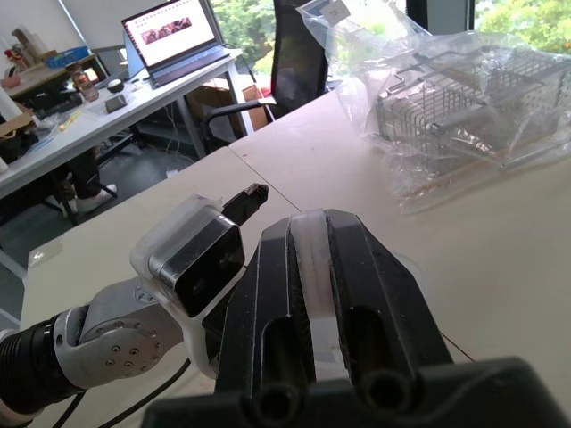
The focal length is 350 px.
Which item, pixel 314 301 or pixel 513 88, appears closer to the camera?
pixel 314 301

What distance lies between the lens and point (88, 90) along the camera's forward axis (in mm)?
1506

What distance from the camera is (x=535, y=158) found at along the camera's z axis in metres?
0.373

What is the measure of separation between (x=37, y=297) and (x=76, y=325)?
1.019 feet

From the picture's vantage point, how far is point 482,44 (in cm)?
46.2

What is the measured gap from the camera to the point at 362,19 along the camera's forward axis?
18.50 inches

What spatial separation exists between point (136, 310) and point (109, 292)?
0.038m

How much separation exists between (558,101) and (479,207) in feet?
0.469

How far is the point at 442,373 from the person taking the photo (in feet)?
0.157

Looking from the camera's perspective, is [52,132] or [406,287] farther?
[52,132]

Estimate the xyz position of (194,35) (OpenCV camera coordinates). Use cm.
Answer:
(-37.7, -76.9, 152.3)

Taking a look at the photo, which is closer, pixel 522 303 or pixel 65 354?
pixel 65 354

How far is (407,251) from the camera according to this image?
367 millimetres

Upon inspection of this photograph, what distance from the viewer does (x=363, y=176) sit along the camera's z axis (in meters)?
0.474

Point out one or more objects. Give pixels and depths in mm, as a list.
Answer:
- pale strip (312,267): 83 mm

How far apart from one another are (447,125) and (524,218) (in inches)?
4.93

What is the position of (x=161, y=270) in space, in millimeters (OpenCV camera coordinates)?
(-52, 25, 152)

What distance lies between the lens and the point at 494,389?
4.5 cm
